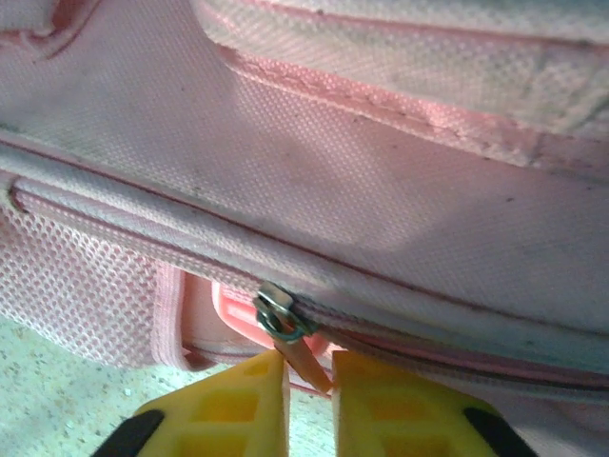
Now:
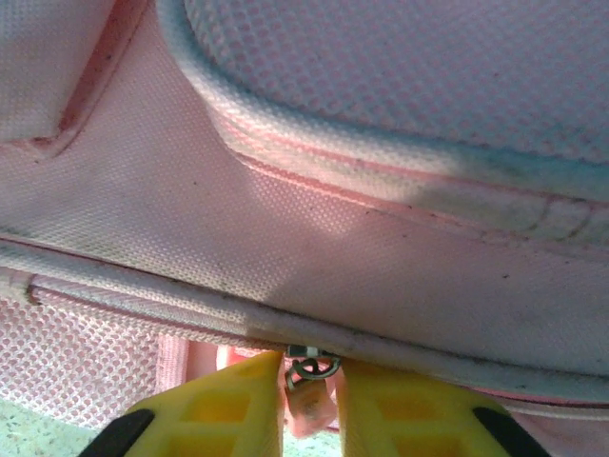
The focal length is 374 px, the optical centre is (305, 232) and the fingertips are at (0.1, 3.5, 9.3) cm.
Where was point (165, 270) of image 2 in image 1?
[140, 171]
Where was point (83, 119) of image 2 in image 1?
[80, 22]
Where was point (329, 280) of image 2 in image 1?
[308, 190]
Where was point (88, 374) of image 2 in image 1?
[93, 306]
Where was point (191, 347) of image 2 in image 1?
[186, 286]
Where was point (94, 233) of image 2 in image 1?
[78, 130]
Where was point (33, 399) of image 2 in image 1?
[45, 326]
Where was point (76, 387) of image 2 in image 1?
[81, 318]
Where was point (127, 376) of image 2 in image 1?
[125, 311]
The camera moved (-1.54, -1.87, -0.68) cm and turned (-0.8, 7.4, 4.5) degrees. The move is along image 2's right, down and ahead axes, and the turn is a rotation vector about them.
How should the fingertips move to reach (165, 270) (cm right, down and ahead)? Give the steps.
In image 1: (140, 171)
Lens distortion: small
With the camera's turn undone = (140, 171) rotated by (0.8, -7.4, -4.5) degrees = (73, 177)
Disparity in y = 177 − 270 = -93 px
Pixels from centre = 177 − 232 = -55 px
Depth = (focal length × move down − pixels from centre × move ahead) ÷ disparity = (374 × (-1.87) − (-55) × (-0.68)) ÷ (-93) = (-699.38 − 37.4) ÷ (-93) = -736.78 ÷ (-93) = 7.9 cm
Right of the camera = (x − centre x) × depth ÷ focal length = (165 − 305) × 7.9 ÷ 374 = -3.0 cm
Down from the camera = (y − centre y) × depth ÷ focal length = (270 − 232) × 7.9 ÷ 374 = 0.8 cm
Offset = (right, down, depth) − fingertips = (-3.0, 0.8, 7.9) − (0.1, 3.5, 9.3) = (-3.1, -2.7, -1.4) cm
Between the fingers? no
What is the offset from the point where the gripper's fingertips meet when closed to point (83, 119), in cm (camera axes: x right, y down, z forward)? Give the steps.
In image 1: (80, 22)
Lens distortion: small
With the camera's turn undone = (80, 22) rotated by (0.8, -7.4, -4.5) degrees = (-13, 16)
Disparity in y = 16 − 119 = -103 px
Pixels from centre = 16 − 232 = -216 px
Depth = (focal length × move down − pixels from centre × move ahead) ÷ disparity = (374 × (-1.87) − (-216) × (-0.68)) ÷ (-103) = (-699.38 − 146.88) ÷ (-103) = -846.26 ÷ (-103) = 8.2 cm
Right of the camera = (x − centre x) × depth ÷ focal length = (83 − 305) × 8.2 ÷ 374 = -4.9 cm
Down from the camera = (y − centre y) × depth ÷ focal length = (119 − 232) × 8.2 ÷ 374 = -2.5 cm
Offset = (right, down, depth) − fingertips = (-4.9, -2.5, 8.2) − (0.1, 3.5, 9.3) = (-5.0, -6.0, -1.1) cm
Between the fingers? no
